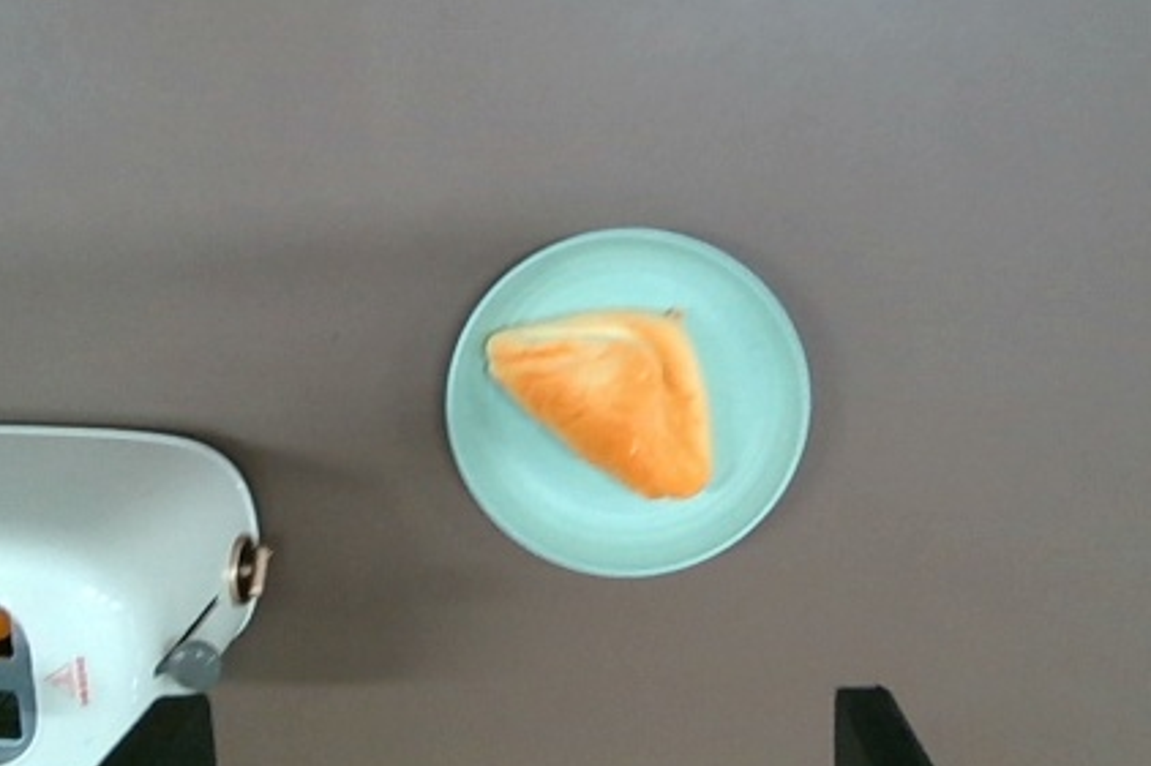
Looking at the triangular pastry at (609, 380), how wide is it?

4.0 in

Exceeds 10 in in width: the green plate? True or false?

False

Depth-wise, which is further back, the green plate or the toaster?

The green plate

